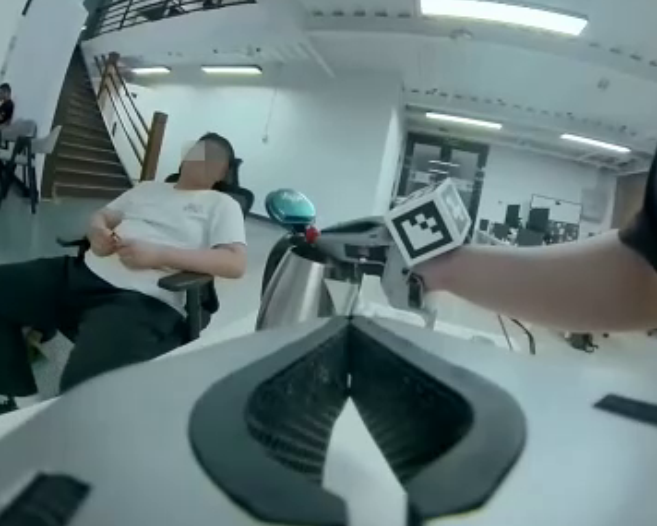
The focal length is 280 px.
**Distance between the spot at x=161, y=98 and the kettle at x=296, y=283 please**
Approx. 620.9 cm.

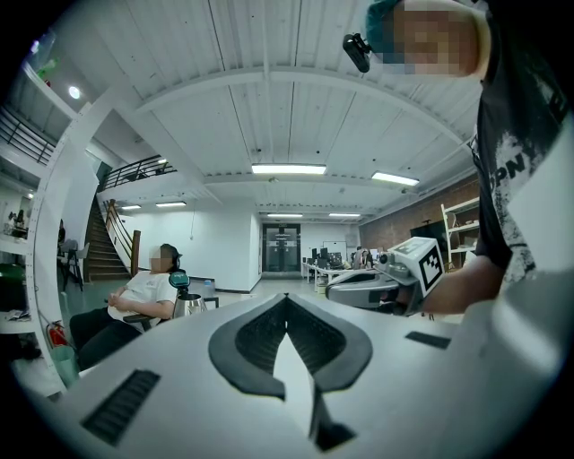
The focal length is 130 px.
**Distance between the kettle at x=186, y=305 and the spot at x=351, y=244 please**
Approx. 529.6 cm.

